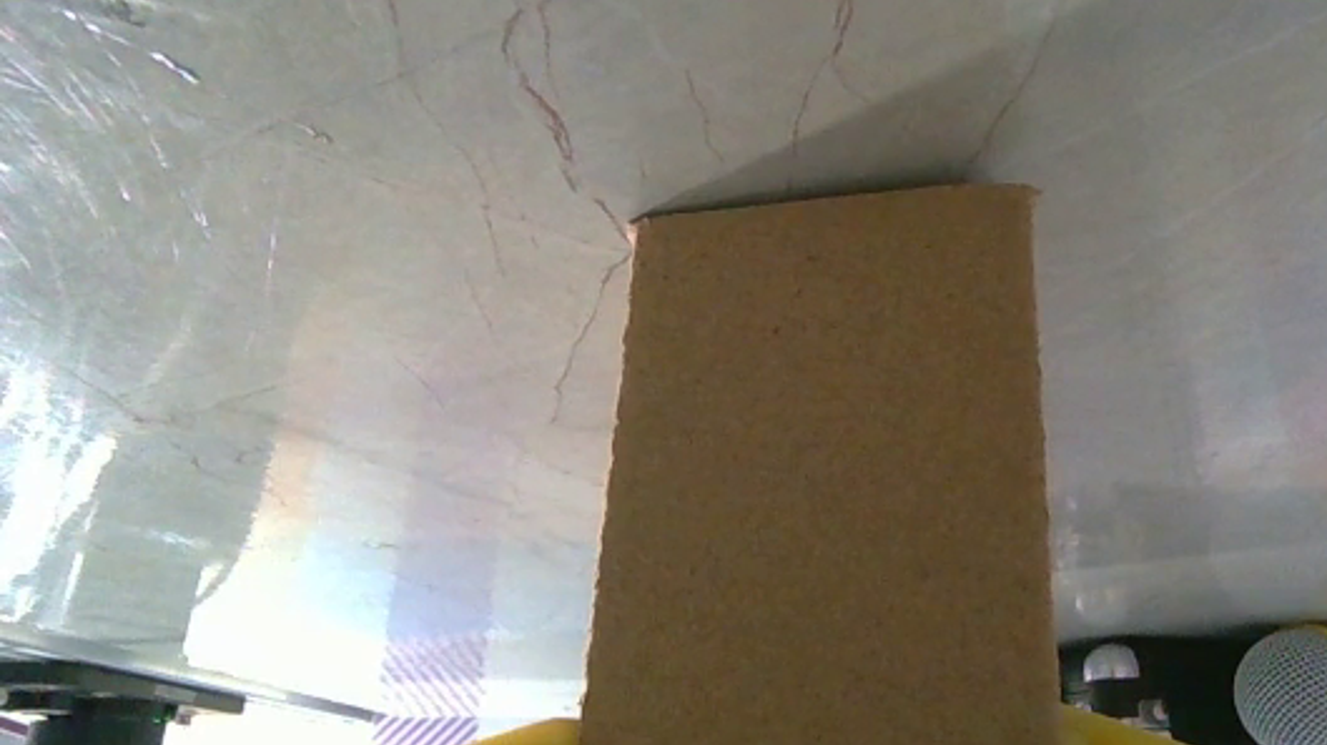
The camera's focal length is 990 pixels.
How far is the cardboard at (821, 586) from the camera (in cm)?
8.2
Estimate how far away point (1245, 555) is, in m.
0.261
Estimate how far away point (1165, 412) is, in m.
0.160
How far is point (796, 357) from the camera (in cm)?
8.9
